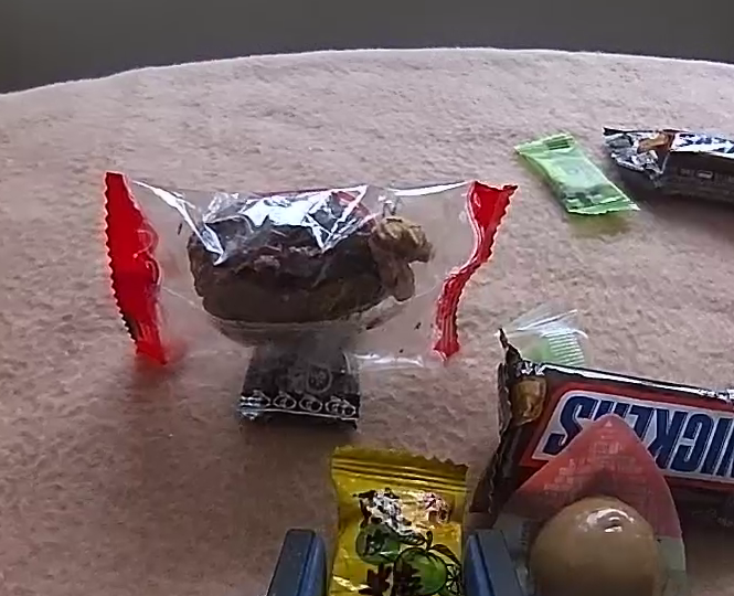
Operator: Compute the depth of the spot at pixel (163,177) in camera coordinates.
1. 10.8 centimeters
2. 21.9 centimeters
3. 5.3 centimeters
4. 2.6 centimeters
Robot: 2
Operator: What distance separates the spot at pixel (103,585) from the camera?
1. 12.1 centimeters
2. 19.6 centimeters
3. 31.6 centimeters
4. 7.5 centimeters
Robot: 1
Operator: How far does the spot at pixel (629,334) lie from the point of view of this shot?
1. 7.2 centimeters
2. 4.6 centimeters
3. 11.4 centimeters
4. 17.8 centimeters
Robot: 4
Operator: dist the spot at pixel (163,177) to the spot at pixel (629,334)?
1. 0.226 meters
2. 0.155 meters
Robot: 2
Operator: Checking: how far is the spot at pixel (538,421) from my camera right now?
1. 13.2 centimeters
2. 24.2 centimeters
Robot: 1
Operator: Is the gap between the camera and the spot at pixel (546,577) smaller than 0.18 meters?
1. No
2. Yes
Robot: 2
